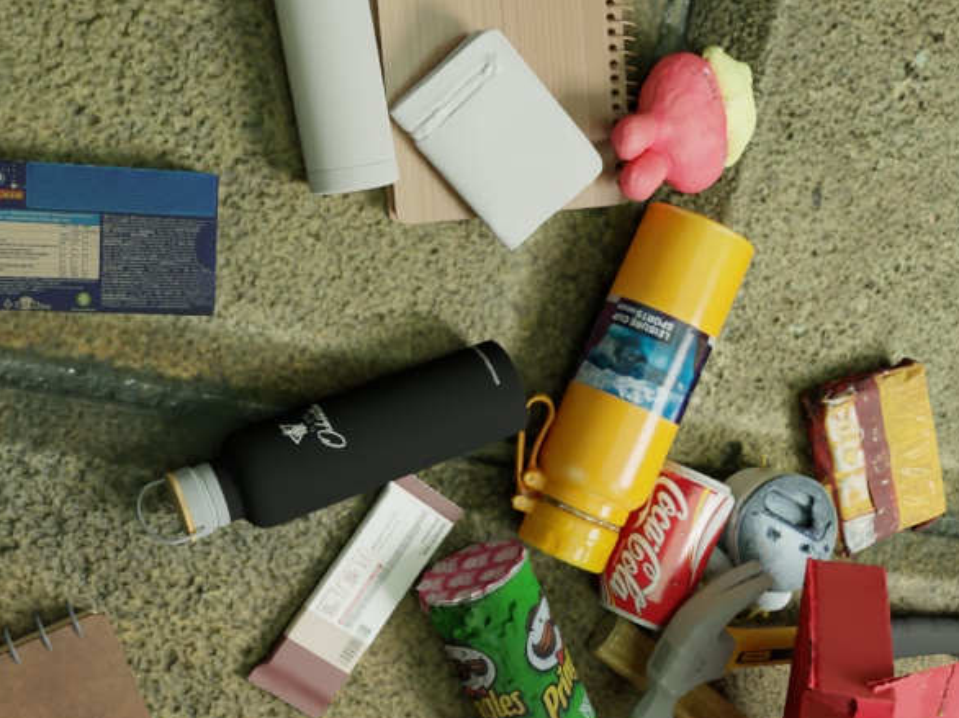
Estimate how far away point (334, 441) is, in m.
0.86
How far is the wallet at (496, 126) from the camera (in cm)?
90.3
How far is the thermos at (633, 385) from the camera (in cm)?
96.7
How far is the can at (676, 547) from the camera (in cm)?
99.8
